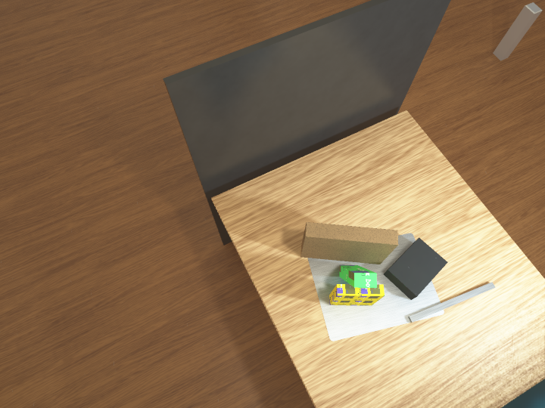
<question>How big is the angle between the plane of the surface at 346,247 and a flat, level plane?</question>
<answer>About 90°.</answer>
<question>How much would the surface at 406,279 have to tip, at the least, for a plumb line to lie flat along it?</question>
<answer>About 90°.</answer>
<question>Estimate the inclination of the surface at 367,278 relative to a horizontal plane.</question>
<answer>About 21°.</answer>
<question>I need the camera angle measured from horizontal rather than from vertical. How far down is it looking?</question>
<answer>About 65°.</answer>
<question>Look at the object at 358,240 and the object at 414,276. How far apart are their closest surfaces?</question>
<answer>About 3 centimetres.</answer>
